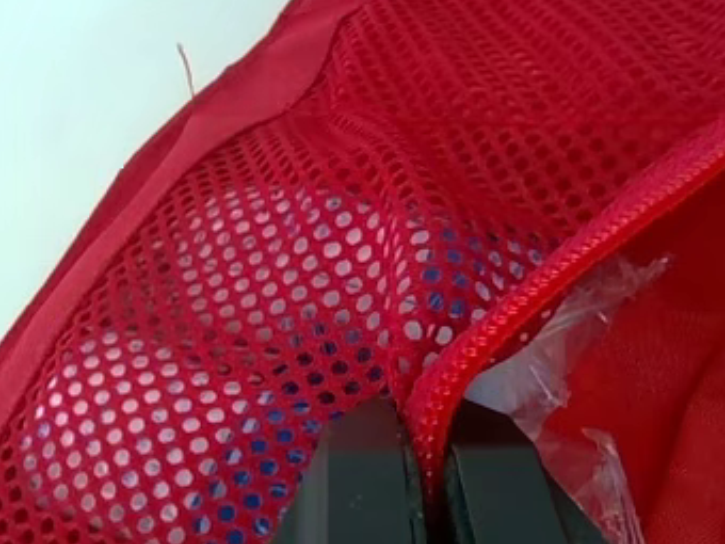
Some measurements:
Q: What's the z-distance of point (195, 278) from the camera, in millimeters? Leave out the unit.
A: 123
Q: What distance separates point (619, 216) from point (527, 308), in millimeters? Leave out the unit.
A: 20
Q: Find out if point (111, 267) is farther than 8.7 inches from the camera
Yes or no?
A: no
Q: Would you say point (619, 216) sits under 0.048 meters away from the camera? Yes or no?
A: no
